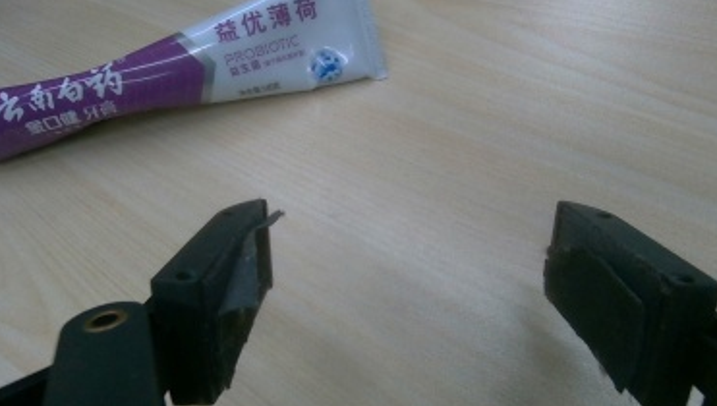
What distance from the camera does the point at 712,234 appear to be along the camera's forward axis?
0.389 ft

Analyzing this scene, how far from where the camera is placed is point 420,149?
15.1cm

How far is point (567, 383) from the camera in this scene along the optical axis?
0.109 metres

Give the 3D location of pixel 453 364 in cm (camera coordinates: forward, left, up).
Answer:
(11.6, -2.6, -4.5)

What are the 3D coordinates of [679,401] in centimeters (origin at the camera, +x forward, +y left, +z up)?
(6.7, -5.3, -3.2)

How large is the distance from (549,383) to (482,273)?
3.4 centimetres

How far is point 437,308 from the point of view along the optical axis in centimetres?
12.4

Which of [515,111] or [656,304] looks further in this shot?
[515,111]

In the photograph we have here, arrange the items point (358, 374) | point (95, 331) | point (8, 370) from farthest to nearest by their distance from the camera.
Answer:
point (8, 370), point (358, 374), point (95, 331)

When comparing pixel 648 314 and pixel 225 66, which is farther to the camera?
pixel 225 66

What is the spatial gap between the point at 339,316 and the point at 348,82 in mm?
96

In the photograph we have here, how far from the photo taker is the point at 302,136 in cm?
16.5

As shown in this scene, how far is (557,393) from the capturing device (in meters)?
0.108

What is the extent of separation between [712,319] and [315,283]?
3.91 inches

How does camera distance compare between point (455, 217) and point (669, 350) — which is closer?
point (669, 350)

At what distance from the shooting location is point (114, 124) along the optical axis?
0.188m

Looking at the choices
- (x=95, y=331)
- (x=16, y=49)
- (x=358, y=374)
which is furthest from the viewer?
(x=16, y=49)

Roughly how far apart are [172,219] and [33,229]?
6.0 centimetres

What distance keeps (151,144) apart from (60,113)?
0.107ft

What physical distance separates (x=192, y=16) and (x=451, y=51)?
136 mm

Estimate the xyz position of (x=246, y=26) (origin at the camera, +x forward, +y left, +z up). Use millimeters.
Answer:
(155, 41, 65)

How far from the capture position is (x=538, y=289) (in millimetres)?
121

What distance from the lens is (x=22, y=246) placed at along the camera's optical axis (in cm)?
16.5
